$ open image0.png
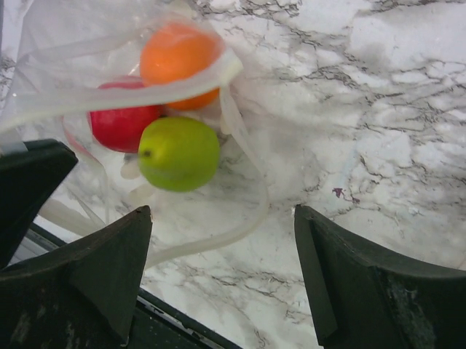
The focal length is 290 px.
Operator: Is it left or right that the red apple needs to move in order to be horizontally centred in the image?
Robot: right
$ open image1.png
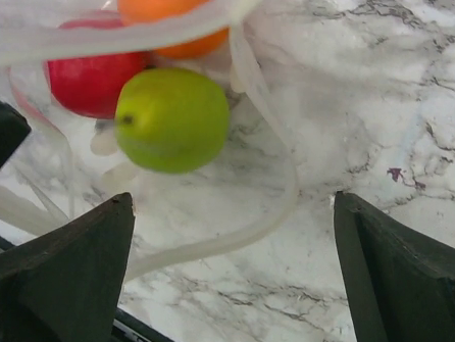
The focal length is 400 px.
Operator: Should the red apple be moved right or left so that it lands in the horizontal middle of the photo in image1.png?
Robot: right
